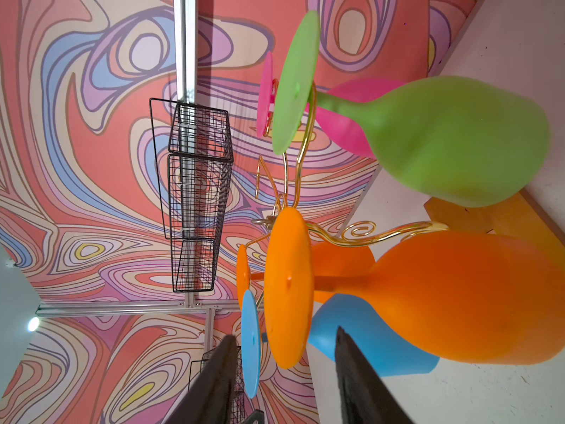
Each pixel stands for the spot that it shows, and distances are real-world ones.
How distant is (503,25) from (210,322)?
3.530ft

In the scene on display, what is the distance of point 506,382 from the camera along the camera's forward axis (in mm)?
310

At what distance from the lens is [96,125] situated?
1.556ft

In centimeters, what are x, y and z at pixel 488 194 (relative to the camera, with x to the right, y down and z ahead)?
(14.9, -1.2, 17.3)

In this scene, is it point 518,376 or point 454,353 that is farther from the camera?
point 518,376

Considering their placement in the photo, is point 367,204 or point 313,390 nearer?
point 367,204

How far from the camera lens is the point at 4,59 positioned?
0.386 meters

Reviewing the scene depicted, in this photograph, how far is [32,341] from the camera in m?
0.781

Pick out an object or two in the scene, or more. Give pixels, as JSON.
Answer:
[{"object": "orange wine glass", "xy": [470, 293]}, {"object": "wine glass rack", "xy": [299, 166]}]

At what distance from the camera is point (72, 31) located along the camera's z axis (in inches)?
14.59

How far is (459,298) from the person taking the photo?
128mm

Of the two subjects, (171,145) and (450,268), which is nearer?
(450,268)

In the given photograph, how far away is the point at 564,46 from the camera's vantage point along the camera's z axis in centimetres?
28.2

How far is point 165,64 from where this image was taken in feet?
1.368

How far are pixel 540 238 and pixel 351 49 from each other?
1.263ft

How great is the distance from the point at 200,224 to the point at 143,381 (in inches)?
21.74

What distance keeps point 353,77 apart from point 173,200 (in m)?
0.505

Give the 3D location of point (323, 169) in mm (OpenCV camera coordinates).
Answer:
(105, -104, 614)
